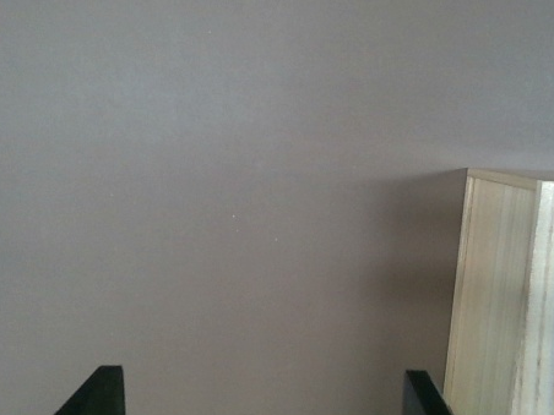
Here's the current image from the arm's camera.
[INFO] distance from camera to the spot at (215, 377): 68.1 cm
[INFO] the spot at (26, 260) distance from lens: 67.9 cm
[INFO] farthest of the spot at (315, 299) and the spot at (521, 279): The spot at (315, 299)
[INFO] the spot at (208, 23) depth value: 61.8 cm
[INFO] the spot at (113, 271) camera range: 67.2 cm
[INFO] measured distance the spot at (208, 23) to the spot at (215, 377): 48.6 cm
